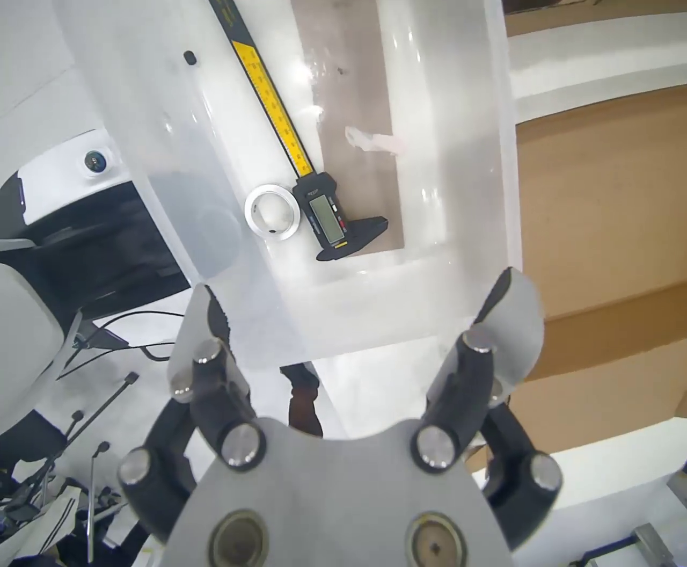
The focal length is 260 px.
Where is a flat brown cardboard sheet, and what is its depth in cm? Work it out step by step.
Location: (353, 97)
Endpoints: (319, 128), (390, 116)
Apparent size = √((390 − 319)² + (128 − 116)²) = 72 px
Real size ≈ 5.7 cm
Depth = focal length × real size ÷ apparent size = 260 × 5.7 ÷ 72 = 20.6 cm
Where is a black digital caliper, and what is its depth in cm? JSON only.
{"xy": [322, 214], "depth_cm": 21.7}
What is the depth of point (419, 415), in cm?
34.3
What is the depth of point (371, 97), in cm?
19.4
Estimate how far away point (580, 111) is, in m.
0.19
